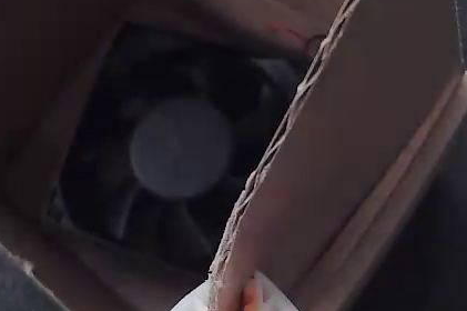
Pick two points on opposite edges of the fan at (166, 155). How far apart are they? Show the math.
Real size ≈ 9.5 cm
Endpoints: (128, 248), (212, 45)
Size in pixels = √((212 - 128)² + (248 - 45)²) = 220 px
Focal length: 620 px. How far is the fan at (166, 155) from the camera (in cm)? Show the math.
Depth = focal length × real size / size in pixels = 620 × 9.5 / 220 = 26.8 cm
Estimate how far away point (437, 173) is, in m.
0.248
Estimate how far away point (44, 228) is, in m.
0.269
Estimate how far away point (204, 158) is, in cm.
24.9
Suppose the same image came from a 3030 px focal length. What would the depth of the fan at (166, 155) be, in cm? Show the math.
Depth = focal length × real size / size in pixels = 3030 × 9.5 / 220 = 130.8 cm
